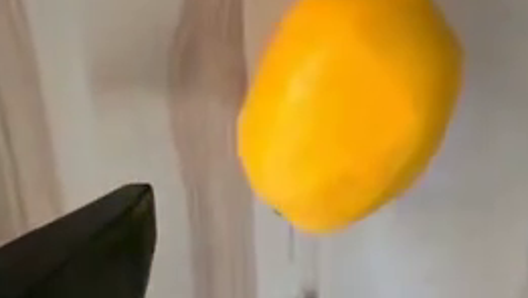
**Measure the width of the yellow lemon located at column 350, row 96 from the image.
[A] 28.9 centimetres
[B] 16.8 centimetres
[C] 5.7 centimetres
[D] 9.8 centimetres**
C

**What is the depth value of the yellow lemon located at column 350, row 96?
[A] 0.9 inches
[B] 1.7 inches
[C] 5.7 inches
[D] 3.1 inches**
C

